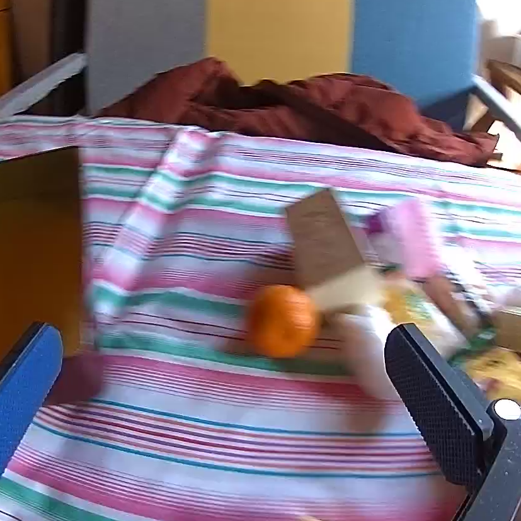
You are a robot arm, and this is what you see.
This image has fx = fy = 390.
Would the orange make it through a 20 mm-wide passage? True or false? false
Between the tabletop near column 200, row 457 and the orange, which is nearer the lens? tabletop
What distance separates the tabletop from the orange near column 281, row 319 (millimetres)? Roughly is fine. 103
